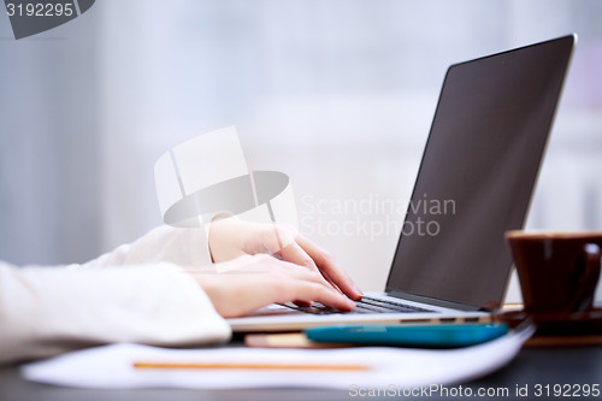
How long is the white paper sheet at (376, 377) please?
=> Around 30.0 cm.
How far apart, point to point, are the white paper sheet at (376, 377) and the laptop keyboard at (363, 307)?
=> Around 27.8 cm.
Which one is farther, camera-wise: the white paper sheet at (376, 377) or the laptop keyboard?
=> The laptop keyboard.
